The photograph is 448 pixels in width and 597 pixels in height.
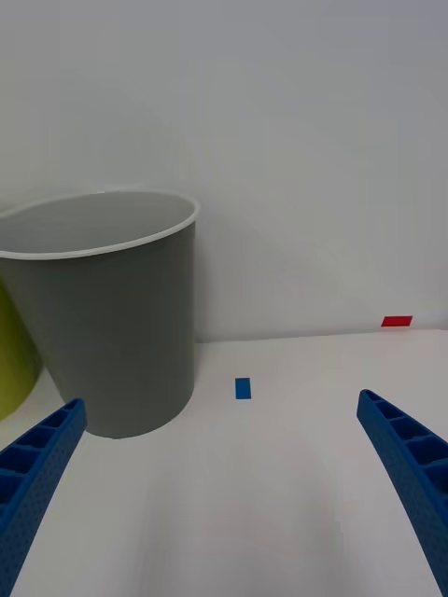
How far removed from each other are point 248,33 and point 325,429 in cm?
42.3

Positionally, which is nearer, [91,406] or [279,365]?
[91,406]

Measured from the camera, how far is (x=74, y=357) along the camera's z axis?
0.339 metres

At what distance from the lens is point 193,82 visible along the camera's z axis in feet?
1.278

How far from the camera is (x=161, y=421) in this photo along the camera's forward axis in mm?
412

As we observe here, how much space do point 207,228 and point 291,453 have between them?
28.4 cm

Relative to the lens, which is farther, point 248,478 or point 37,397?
point 37,397

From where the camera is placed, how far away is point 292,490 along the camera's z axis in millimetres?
342

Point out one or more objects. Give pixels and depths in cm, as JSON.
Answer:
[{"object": "gray bin", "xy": [117, 345], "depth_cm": 33.4}]

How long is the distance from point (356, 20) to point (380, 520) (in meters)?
0.474

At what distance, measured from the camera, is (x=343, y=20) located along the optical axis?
36.3cm

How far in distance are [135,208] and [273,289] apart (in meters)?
0.217

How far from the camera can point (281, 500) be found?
0.333 metres

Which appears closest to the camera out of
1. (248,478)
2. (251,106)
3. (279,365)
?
(248,478)

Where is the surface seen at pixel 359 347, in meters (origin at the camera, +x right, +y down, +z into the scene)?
(0.200, 0.066, 0.524)

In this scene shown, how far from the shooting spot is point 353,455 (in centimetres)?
37.1

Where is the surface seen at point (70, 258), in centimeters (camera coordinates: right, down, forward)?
(-11.2, -3.2, 27.3)

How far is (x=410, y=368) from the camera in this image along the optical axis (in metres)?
0.479
